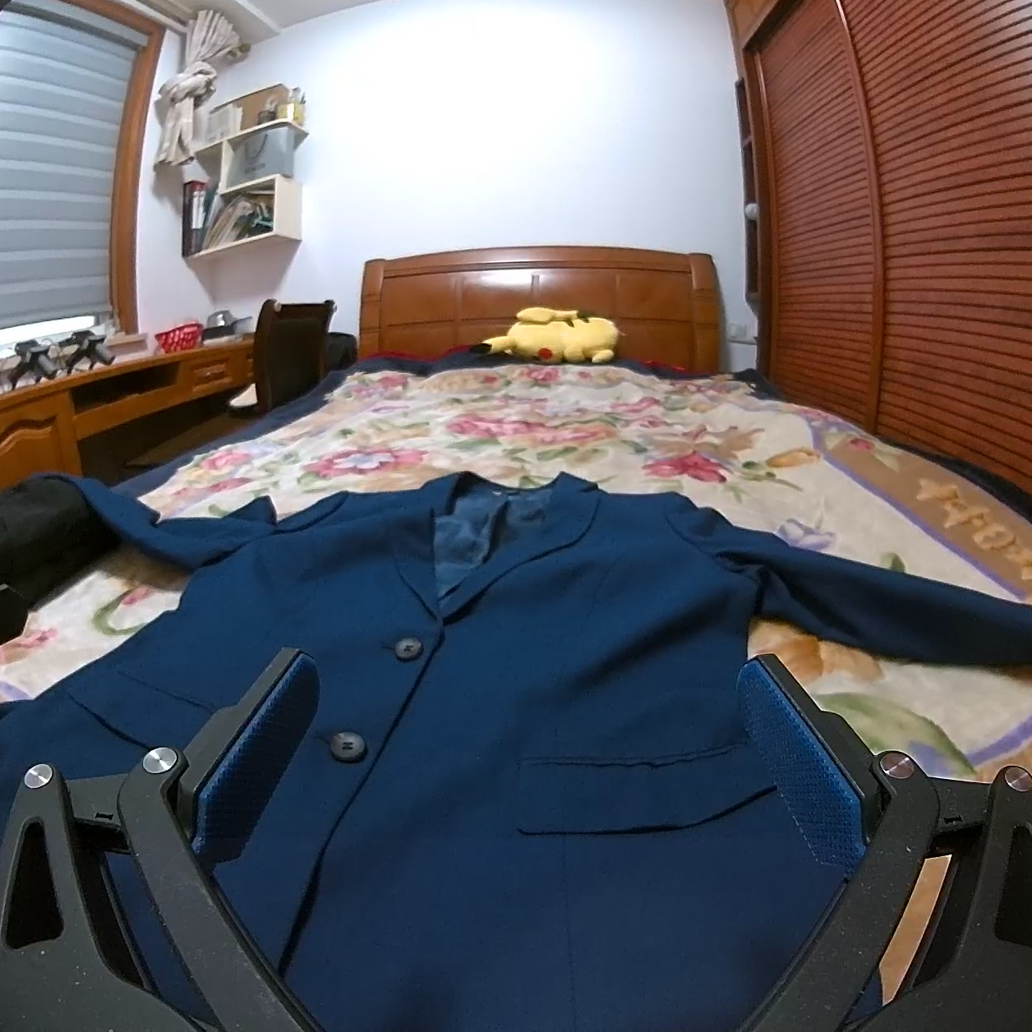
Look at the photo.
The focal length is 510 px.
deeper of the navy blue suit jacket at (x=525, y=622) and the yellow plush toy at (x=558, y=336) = yellow plush toy
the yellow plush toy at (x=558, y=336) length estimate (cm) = 39.4
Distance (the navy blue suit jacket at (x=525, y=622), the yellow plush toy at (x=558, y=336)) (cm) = 150.0
